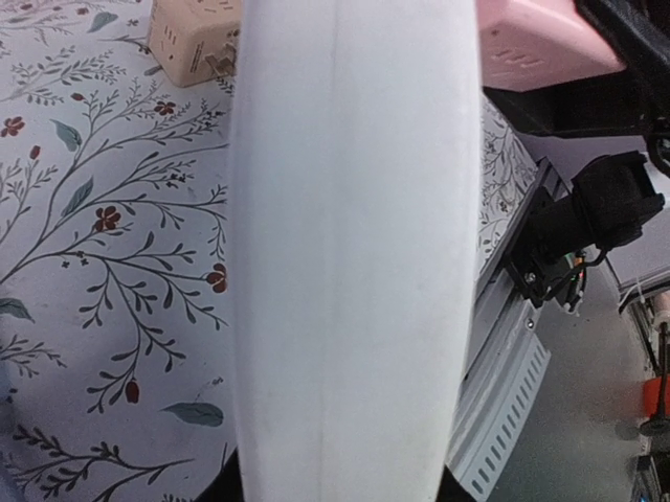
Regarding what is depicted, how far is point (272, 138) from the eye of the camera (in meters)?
0.038

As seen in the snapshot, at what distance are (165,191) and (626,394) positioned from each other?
2.166ft

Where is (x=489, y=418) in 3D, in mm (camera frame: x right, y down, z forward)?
(123, 136, 239)

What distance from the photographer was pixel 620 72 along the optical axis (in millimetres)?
82

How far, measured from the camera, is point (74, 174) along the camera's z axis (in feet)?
0.537

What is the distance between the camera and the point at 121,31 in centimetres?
20.9

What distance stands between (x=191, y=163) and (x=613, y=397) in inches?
23.08

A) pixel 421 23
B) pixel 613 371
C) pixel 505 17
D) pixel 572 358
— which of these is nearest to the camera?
pixel 421 23

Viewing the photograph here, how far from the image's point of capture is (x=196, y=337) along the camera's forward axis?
16.9cm

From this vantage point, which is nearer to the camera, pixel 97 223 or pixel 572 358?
pixel 97 223

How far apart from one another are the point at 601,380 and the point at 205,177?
511 millimetres

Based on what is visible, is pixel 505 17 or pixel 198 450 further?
pixel 198 450

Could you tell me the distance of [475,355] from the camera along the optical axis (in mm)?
256

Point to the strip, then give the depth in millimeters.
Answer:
[351, 261], 40 millimeters

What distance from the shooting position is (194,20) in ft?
0.570

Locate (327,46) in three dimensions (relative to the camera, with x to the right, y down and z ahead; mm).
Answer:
(-1, -22, 36)

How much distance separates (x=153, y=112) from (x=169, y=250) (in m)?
0.097

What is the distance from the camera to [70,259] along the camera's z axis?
5.86 inches
